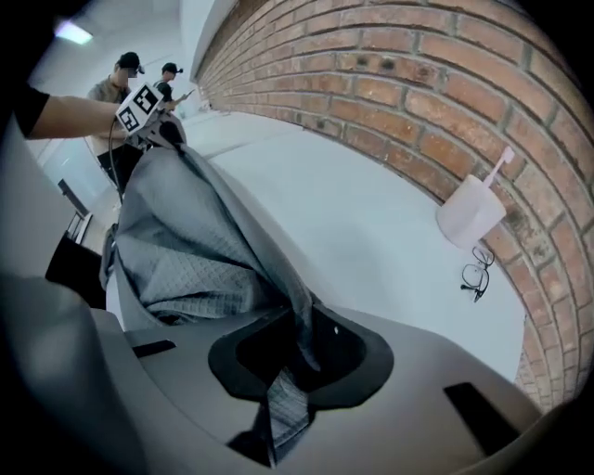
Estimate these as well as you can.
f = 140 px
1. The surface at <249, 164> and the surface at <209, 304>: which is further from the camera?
The surface at <249, 164>
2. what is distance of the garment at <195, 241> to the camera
Approximately 5.0 in
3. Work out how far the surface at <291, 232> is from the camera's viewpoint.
Approximately 6.8 in
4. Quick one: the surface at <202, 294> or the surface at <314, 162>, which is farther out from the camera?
The surface at <314, 162>
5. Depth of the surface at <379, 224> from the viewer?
Approximately 7.1 in
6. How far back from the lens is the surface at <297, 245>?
Approximately 6.4 in
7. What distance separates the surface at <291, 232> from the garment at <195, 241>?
Approximately 4.4 in
